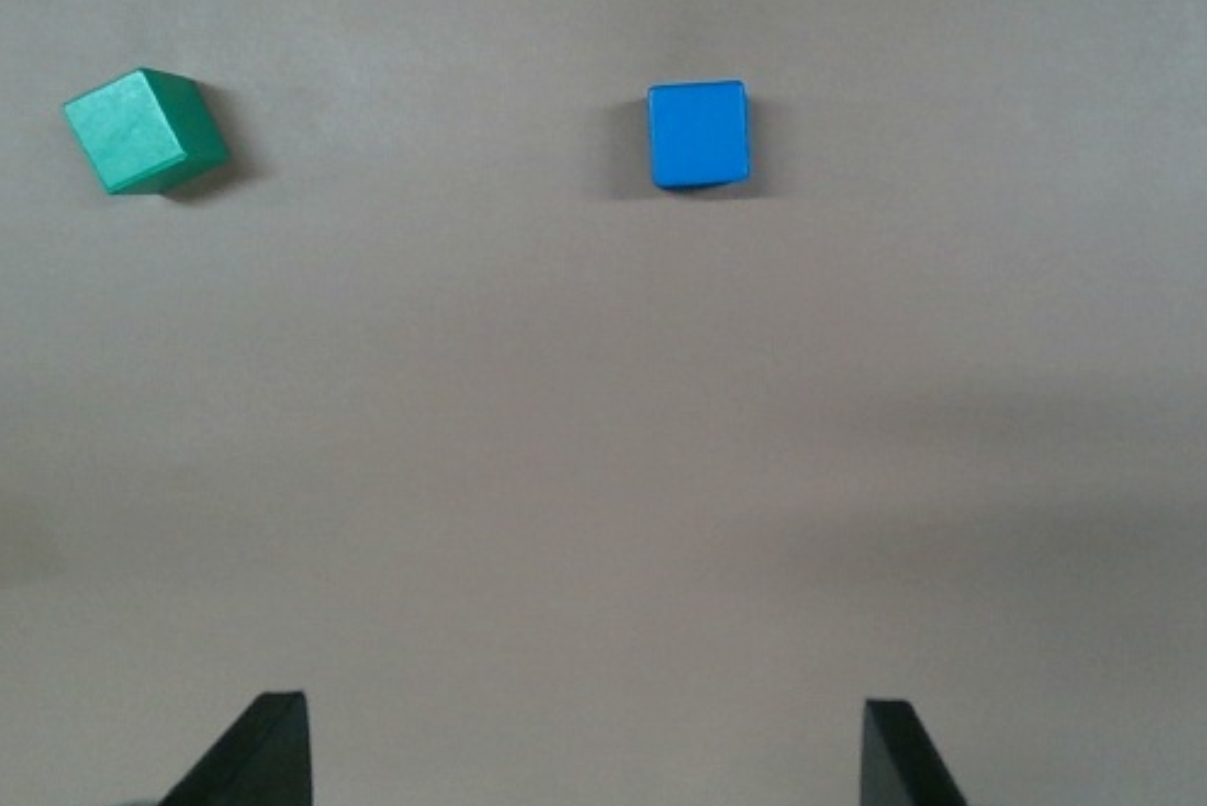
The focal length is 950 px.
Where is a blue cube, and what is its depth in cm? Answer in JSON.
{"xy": [697, 120], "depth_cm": 47.7}
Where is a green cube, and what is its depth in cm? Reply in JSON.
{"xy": [147, 130], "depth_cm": 47.5}
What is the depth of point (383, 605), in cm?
58.1
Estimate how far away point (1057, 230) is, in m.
0.533
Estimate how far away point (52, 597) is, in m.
0.582
